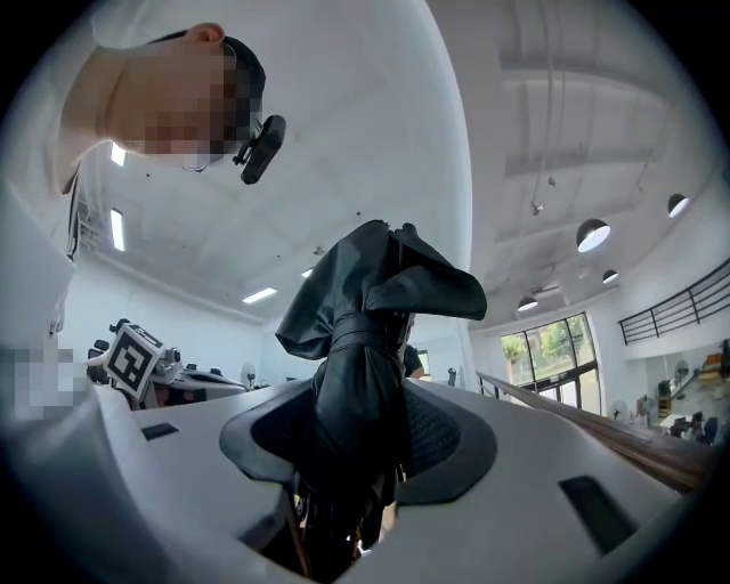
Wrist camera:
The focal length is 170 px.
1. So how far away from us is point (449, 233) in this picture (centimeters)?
305.8 centimeters.
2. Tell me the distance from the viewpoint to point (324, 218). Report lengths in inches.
110.6 inches.
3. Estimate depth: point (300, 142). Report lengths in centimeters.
166.2 centimeters.
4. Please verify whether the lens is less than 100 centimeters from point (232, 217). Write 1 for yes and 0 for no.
0
